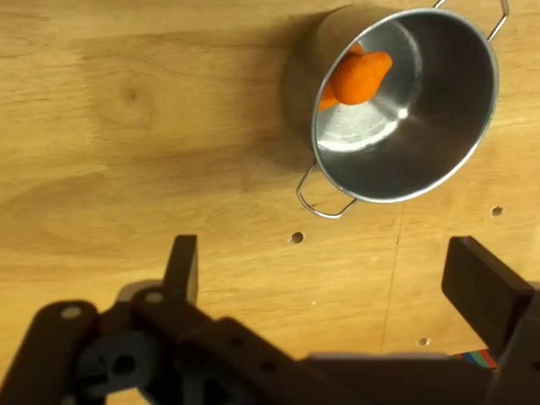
Kindly provide the distance between the spot at (40, 211) and the orange rubber duck at (360, 79). No need to be exact. Tell me briefly.
Straight line: 20 cm.
Looking at this photo, would you say the spot at (521, 100) is nearer to the camera than the orange rubber duck at (360, 79)? True or false?
False
Straight-line distance, the spot at (138, 77) to the spot at (68, 60)? No need to be exact. Tell me briefly.
Somewhere around 4 cm.
So how far is the spot at (177, 335) from the spot at (47, 107)? No need to be exact. Tell me briefly.
20 cm or so.
distance from camera to the spot at (47, 107)? No need to be exact. Tell me briefly.
Around 25 cm.
